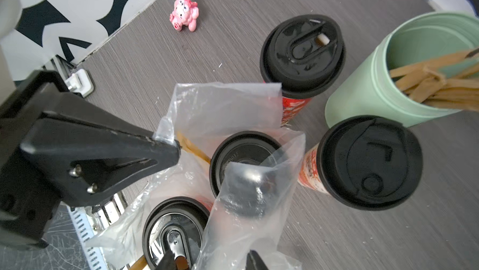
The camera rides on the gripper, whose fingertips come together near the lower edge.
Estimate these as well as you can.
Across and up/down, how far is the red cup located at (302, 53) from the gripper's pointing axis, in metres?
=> 0.092 metres to the right, 0.093 metres up
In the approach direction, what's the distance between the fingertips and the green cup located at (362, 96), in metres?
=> 0.181 metres
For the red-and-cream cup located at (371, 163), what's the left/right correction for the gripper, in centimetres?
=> 14.2 centimetres to the right
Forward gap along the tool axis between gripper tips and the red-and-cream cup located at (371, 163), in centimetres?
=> 8.3 centimetres
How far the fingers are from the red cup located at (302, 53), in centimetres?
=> 20.2 centimetres
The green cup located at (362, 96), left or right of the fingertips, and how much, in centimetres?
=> 19.1 centimetres to the right
